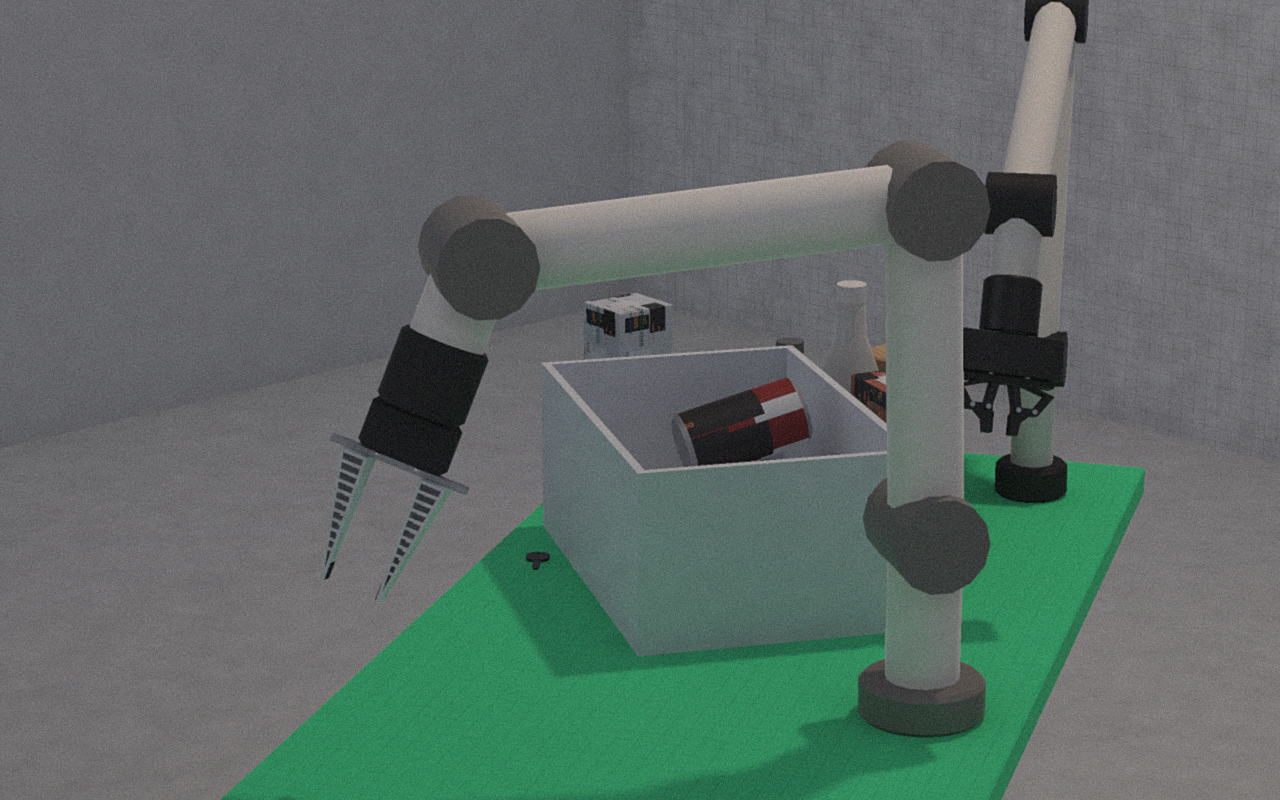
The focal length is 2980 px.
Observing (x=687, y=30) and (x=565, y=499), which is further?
(x=687, y=30)

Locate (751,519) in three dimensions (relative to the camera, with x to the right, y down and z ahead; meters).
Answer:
(0.099, 0.106, 2.635)

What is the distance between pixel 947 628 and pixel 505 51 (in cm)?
386.3

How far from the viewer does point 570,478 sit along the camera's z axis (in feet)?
9.380

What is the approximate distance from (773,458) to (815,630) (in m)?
0.382

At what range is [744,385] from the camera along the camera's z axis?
118.20 inches

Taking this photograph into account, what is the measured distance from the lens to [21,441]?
553.2 centimetres

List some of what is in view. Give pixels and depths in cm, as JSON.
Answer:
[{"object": "key", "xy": [537, 558], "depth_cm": 289.0}]

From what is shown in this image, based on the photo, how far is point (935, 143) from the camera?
5845 millimetres

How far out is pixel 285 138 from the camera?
5.822 meters

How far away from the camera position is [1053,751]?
13.484 ft

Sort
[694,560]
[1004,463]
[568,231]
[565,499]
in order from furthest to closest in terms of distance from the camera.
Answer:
1. [1004,463]
2. [565,499]
3. [694,560]
4. [568,231]

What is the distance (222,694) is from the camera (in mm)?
4319

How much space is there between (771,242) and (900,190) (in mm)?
109

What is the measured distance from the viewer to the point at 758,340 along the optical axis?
6.242 metres

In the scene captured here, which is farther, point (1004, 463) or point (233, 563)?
point (233, 563)

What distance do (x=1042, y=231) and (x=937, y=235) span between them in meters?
0.367

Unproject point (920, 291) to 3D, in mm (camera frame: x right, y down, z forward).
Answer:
(224, -87, 2375)
